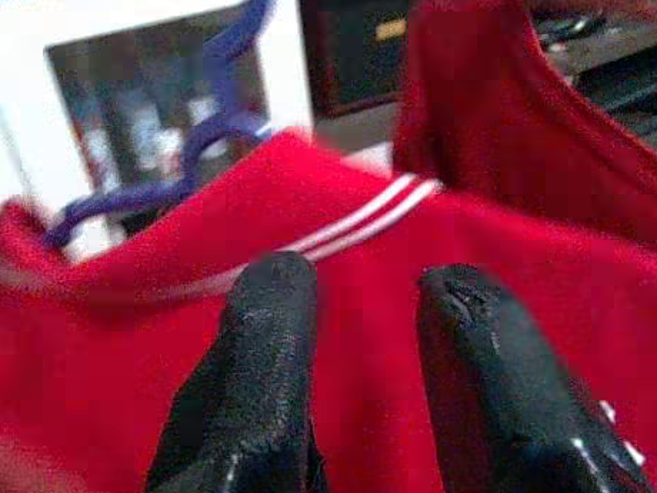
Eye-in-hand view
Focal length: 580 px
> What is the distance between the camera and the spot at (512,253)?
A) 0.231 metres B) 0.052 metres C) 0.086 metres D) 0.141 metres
D)
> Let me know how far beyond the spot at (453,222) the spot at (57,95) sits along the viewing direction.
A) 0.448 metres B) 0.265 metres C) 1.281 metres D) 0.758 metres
A)
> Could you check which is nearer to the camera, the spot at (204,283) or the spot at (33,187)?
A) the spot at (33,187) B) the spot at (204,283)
B)
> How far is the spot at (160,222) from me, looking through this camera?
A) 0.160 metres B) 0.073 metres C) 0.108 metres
A)
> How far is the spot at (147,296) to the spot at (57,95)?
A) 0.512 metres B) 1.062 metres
A)
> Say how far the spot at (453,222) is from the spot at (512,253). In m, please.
0.016 metres
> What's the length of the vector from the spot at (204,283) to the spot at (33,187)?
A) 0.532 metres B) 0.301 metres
A)
